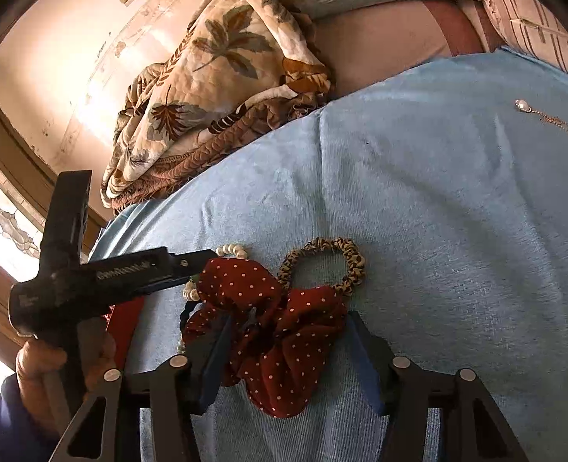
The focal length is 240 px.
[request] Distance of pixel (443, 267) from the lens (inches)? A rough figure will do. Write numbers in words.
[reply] four inches
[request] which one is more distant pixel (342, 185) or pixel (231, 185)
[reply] pixel (231, 185)
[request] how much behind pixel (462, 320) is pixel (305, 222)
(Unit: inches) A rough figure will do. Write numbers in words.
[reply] four inches
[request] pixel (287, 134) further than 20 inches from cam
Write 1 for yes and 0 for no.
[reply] 0
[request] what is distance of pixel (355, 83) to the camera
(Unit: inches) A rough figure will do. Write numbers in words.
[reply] fourteen inches
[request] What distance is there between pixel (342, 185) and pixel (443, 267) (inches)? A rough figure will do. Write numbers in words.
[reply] four inches
